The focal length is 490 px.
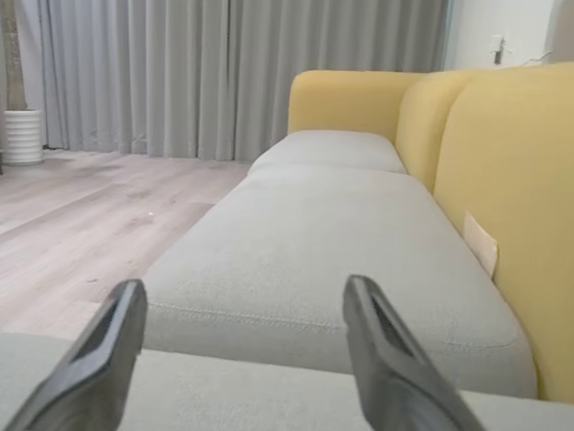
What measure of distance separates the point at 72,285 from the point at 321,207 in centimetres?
85.3

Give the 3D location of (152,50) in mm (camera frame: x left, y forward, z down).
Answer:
(1015, 3728, -1241)

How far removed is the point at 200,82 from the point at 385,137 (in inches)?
64.27

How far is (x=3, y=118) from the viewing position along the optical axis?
9.536 ft

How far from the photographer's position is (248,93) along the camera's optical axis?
3744mm

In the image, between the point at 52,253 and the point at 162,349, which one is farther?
the point at 52,253

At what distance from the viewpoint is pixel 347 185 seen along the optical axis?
4.322 ft

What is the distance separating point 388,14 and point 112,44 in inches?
79.89

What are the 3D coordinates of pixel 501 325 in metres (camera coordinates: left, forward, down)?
(-0.277, 0.656, 0.144)

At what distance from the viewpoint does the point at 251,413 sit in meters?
0.370

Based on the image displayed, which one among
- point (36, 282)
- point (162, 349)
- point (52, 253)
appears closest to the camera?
point (162, 349)

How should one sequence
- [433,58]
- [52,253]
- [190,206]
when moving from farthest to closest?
[433,58], [190,206], [52,253]

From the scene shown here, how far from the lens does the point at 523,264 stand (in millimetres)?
767

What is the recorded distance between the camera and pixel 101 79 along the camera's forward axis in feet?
12.549

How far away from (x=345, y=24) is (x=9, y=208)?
2522mm

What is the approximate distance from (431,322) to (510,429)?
0.794 ft

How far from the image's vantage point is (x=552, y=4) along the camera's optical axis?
1650 mm

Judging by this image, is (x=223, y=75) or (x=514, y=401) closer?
(x=514, y=401)

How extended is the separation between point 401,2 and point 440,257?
3.090 m

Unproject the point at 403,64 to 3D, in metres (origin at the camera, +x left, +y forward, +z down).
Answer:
(-0.794, 3.595, -1.040)

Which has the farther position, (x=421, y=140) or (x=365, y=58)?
(x=365, y=58)

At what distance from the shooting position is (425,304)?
26.11 inches

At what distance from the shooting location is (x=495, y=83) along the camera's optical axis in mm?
1213
